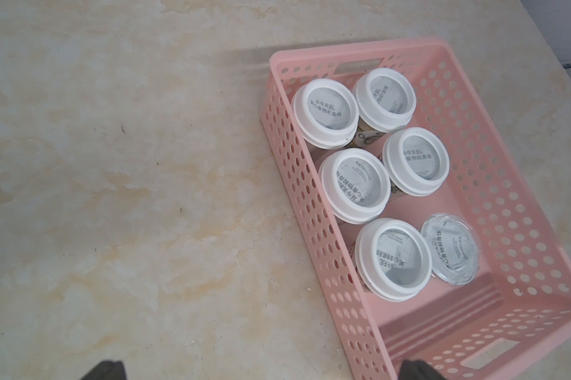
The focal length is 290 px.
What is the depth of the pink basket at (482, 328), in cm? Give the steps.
True size: about 25.3 cm
Opposite edges: (309, 251), (520, 173)
Size in the image = sqrt((520 - 309)^2 + (251 - 173)^2) = 225 px
Distance = focal length * true size / size in the image = 290 * 25.3 / 225 = 32.6 cm
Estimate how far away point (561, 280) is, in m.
0.306
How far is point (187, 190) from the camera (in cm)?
31.3
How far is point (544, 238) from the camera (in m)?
0.312
